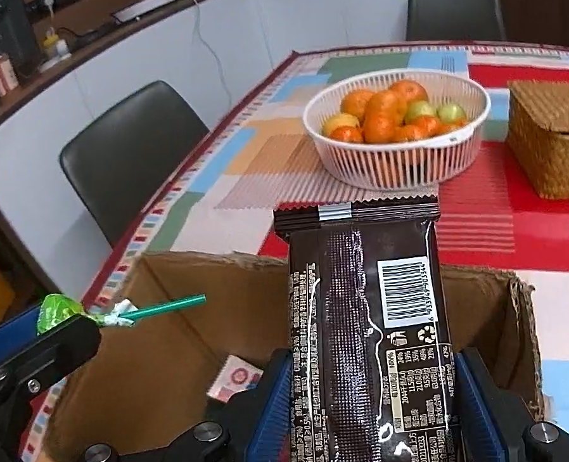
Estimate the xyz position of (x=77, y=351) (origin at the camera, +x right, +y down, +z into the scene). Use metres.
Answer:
(-0.085, 0.045, 0.136)

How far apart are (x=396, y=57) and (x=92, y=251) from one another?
0.987 metres

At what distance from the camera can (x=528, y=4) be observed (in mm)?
1634

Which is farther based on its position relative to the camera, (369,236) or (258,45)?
(258,45)

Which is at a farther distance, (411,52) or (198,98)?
(198,98)

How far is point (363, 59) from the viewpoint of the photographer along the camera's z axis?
0.914 m

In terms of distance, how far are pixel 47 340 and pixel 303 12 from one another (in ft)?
6.499

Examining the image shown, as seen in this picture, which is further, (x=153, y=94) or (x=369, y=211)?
(x=153, y=94)

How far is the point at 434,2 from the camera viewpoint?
1286 mm

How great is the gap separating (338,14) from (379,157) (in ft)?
5.238

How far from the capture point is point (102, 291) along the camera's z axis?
0.488m

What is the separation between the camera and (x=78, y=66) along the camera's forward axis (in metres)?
0.956

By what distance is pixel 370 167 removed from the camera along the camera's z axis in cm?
45.0

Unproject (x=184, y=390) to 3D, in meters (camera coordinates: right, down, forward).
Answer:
(-0.084, 0.121, 0.283)

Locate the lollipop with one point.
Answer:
(61, 312)

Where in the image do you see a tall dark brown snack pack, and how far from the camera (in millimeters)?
(370, 355), 109 millimeters

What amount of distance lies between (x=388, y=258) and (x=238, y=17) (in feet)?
6.062

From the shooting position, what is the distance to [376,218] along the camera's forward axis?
134 mm

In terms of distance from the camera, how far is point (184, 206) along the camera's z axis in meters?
0.571
